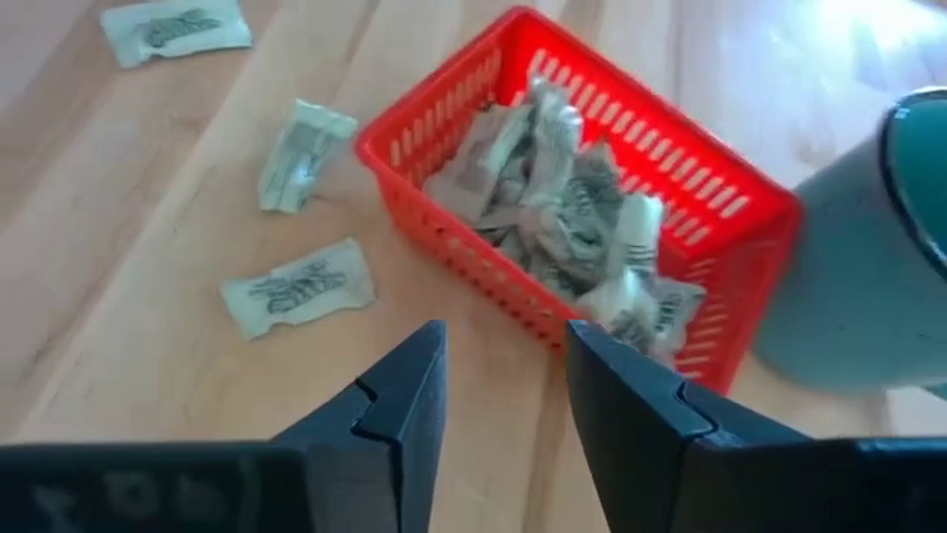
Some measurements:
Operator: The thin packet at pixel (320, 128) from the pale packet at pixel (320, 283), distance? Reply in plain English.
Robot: As the crow flies, the thin packet at pixel (320, 128) to the pale packet at pixel (320, 283) is 2.9 in.
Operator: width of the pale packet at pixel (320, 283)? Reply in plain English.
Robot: The pale packet at pixel (320, 283) measures 0.9 in across.
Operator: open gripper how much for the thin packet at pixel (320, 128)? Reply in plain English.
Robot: The span of the thin packet at pixel (320, 128) from edge to edge is 0.8 in.
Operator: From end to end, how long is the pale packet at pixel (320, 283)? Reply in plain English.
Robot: The object referred to as the pale packet at pixel (320, 283) is roughly 2.1 in long.
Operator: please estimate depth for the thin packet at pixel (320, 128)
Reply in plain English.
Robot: The camera's distance to the thin packet at pixel (320, 128) comes out to 8.5 in.
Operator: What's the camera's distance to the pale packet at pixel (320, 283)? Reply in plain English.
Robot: The camera's distance to the pale packet at pixel (320, 283) comes out to 7.5 in.
